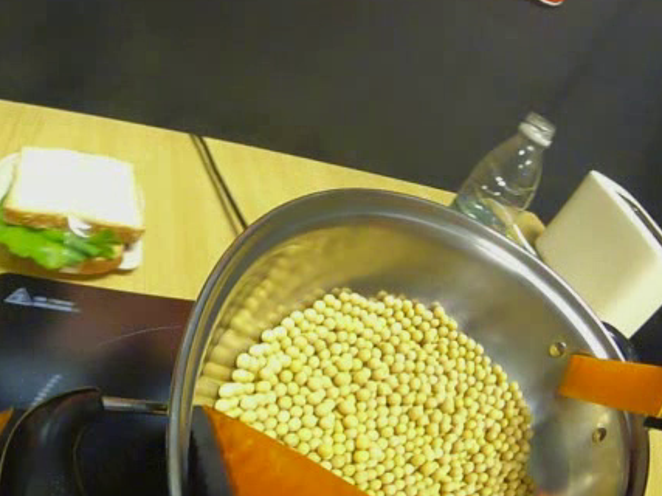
- How far is the spot at 250,326 away from the spot at 362,363? [cm]
- 7.0 centimetres.
- Find the induction cooktop and give the pixel. Not visible? Then just say "not visible".
- 67,335
- Is the spot at 227,6 further away from the camera than the spot at 459,375?
- Yes.
- Has the pot at pixel 498,312 got more than 80 centimetres of space between it and the camera? Not visible? Then just say "not visible".
- No.
